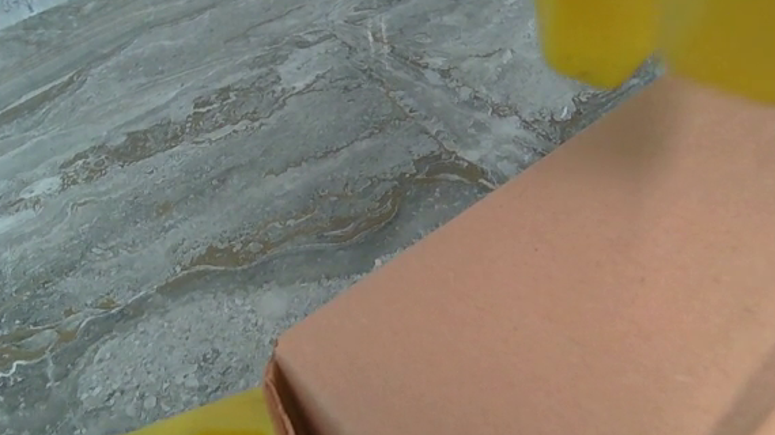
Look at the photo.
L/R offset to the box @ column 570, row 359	0.023 m right.
